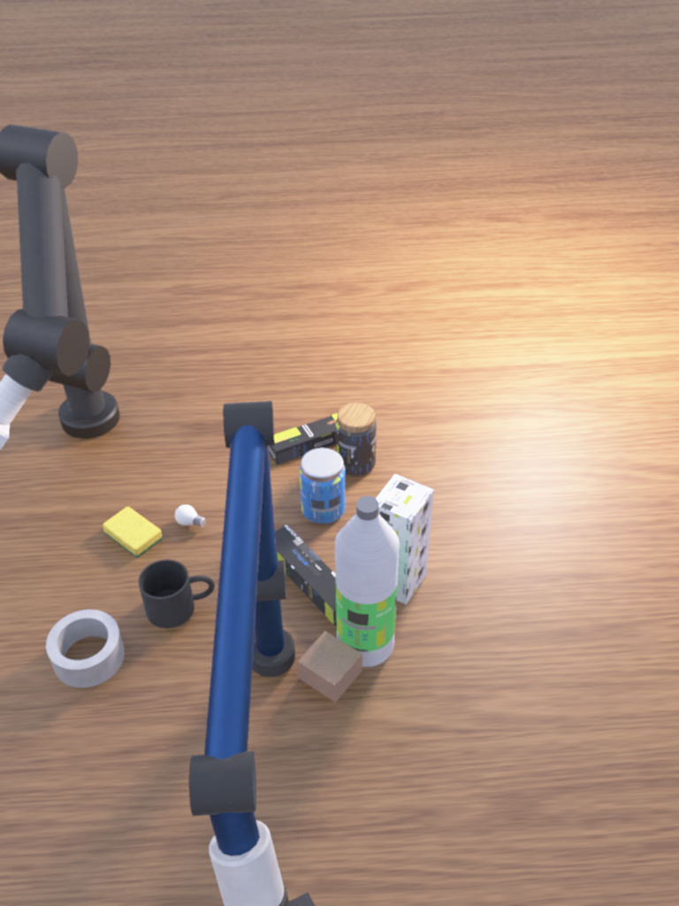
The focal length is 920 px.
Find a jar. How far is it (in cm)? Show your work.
Position in the image: (322, 486)
Edges: (322, 449), (322, 523)
Span in pixels = 523 - 449 = 74 px
Actual span: about 13.0 cm
Depth = focal length * actual span / span in pixels = 920 * 13.0 / 74 = 161.6 cm
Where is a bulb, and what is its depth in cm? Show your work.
Position in the image: (188, 517)
Edges: (175, 514), (200, 516)
Span in pixels = sqrt((200 - 175)^2 + (516 - 514)^2) = 25 px
Actual span: about 4.4 cm
Depth = focal length * actual span / span in pixels = 920 * 4.4 / 25 = 161.9 cm
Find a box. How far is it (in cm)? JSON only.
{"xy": [303, 440], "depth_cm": 169.5}
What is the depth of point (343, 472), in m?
1.544
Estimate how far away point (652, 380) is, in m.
1.868
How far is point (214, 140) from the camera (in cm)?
269.6
